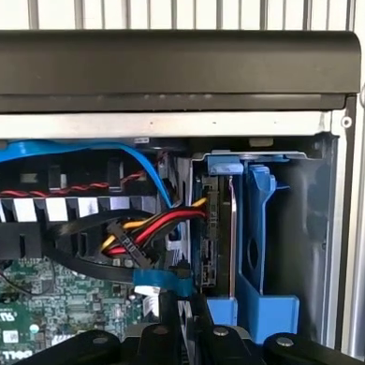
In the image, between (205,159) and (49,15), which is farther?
(49,15)

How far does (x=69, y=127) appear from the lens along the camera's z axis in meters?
0.16

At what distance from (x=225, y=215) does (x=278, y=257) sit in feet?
0.24

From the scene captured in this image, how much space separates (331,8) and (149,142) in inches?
10.19

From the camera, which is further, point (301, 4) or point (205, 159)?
point (301, 4)

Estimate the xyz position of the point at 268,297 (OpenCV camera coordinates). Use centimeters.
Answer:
(4.6, 6.1, 19.8)

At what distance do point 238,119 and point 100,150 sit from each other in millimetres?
97

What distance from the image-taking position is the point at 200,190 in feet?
0.64

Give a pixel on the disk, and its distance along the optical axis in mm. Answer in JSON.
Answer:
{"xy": [219, 227], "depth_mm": 192}

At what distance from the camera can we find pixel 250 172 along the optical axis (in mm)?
219

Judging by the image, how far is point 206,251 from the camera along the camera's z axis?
0.19m

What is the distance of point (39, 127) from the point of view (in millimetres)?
161

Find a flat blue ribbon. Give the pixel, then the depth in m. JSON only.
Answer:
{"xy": [23, 150], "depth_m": 0.167}

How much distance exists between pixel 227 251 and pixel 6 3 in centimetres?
28.8

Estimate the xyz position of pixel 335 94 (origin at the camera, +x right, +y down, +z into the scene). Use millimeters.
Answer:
(69, -40, 175)

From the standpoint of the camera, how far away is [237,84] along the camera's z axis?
0.553 feet

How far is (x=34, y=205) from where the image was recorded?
234mm

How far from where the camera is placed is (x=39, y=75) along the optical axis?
0.16m
